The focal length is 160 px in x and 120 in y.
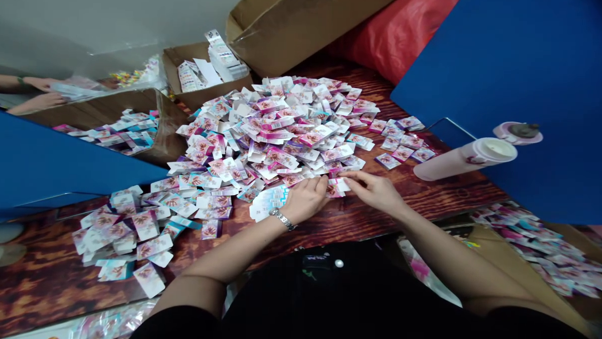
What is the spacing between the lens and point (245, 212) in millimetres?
424

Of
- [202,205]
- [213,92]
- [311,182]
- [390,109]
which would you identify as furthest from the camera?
[390,109]

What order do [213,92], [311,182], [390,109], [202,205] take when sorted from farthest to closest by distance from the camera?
[390,109], [213,92], [202,205], [311,182]

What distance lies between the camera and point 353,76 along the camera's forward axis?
26.65 inches

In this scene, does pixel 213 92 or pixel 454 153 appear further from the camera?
pixel 213 92

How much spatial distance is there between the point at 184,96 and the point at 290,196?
0.555m

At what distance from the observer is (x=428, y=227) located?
0.275 meters

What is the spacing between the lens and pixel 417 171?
472mm

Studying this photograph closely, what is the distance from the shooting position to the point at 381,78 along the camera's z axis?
671 millimetres

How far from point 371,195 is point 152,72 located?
989 mm

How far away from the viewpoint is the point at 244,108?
0.421m

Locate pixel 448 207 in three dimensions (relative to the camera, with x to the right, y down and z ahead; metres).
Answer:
(0.382, 0.131, 0.443)

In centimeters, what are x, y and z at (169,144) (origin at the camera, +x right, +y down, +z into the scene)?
(-35.9, -8.8, 39.8)

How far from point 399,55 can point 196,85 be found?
717 mm

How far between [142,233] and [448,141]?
0.893m

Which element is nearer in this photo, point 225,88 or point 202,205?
point 202,205

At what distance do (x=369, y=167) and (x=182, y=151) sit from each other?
0.561 metres

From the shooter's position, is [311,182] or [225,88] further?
[225,88]

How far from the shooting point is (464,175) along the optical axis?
0.482 meters

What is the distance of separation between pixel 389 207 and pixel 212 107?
0.539 m

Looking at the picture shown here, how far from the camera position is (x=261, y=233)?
283 mm

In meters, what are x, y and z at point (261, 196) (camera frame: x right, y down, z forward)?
(-0.110, 0.098, 0.425)

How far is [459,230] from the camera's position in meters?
0.538
